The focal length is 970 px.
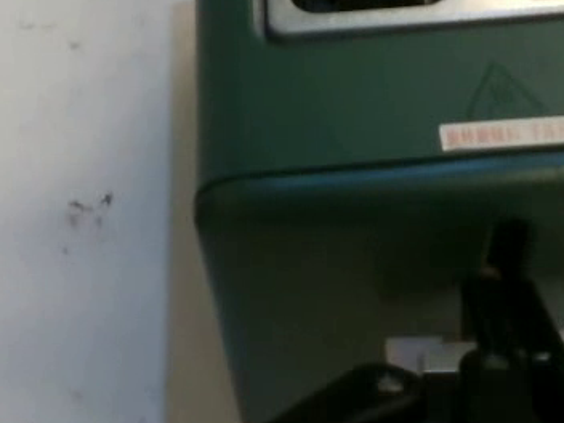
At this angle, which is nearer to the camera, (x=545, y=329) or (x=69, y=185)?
(x=545, y=329)

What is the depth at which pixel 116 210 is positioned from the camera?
37.4 centimetres

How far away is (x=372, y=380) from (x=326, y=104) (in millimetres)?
70

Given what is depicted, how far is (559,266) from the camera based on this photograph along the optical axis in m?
0.205

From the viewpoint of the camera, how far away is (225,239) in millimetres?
192

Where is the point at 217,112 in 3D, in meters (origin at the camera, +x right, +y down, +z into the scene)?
(-0.013, -0.020, 0.197)

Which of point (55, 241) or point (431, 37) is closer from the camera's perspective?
point (431, 37)

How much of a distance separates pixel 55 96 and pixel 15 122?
19 mm

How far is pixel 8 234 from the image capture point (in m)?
0.372

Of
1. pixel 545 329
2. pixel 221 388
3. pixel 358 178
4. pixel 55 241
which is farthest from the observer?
pixel 55 241

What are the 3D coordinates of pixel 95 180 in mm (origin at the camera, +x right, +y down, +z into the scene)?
(-73, -12, 383)

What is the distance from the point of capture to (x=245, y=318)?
22.1 centimetres

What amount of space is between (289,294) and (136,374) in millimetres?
141

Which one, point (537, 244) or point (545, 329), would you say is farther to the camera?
point (537, 244)

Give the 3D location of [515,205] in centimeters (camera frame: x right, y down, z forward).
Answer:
(4.5, -0.1, 18.6)

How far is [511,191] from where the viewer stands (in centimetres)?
18.3

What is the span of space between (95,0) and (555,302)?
0.288m

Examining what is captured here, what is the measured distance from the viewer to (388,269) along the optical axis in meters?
0.202

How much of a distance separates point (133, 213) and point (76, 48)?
92 mm

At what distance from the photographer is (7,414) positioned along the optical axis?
333mm

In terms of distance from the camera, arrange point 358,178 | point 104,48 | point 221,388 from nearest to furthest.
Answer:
point 358,178 → point 221,388 → point 104,48

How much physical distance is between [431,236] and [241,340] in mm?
61

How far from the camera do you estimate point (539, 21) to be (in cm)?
19.9
